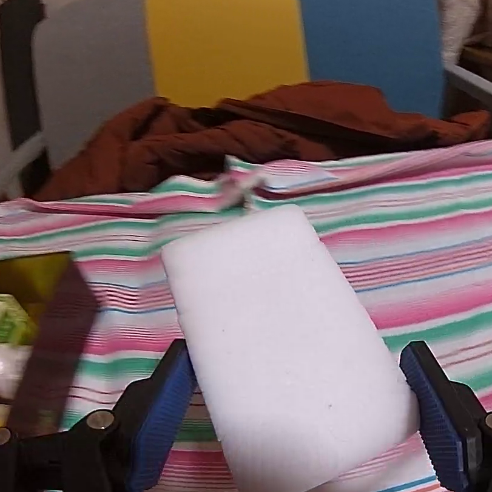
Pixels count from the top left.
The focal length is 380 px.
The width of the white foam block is 6 cm.
